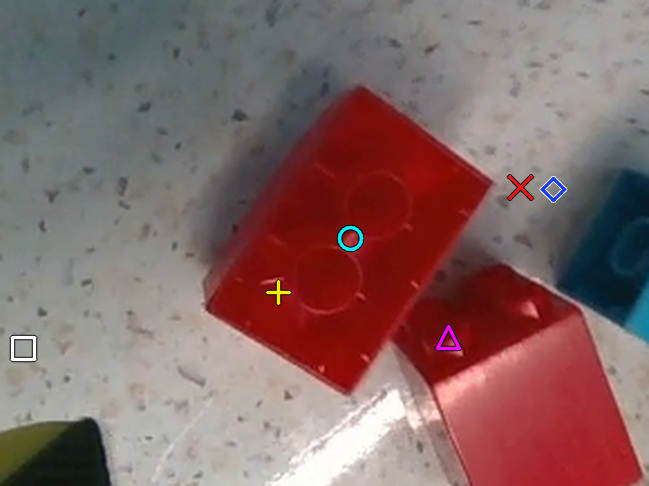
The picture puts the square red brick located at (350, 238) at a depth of 16 centimetres.
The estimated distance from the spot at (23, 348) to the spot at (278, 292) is 5 centimetres.
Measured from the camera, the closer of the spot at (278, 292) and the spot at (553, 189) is the spot at (278, 292).
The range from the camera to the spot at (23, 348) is 17 centimetres.
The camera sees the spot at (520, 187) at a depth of 18 centimetres.
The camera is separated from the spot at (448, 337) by 16 centimetres.
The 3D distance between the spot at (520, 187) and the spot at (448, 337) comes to 4 centimetres.
